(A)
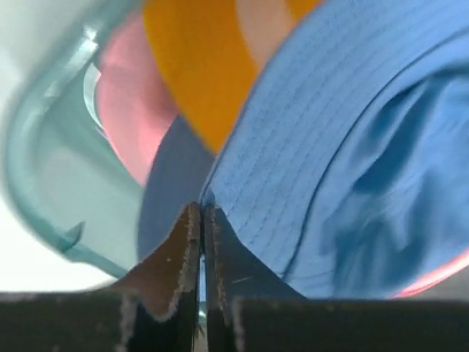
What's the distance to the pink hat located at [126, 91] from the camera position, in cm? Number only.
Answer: 30.1
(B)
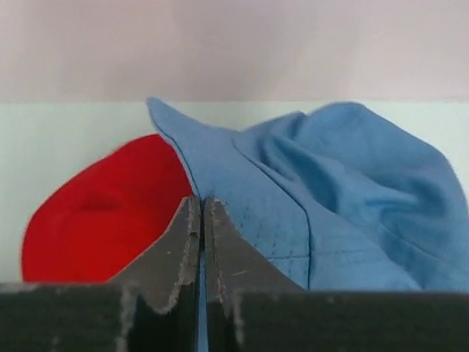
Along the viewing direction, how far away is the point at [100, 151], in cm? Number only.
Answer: 51.9
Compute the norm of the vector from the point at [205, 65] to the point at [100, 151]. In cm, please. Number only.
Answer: 16.0
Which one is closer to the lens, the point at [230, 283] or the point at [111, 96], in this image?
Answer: point at [230, 283]
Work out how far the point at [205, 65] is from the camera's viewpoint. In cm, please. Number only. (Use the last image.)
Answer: 47.6
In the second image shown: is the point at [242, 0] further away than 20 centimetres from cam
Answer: Yes.
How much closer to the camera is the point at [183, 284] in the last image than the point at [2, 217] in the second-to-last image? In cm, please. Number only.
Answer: 26.3
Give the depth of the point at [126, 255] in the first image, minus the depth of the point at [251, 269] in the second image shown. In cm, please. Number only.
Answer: 30.8
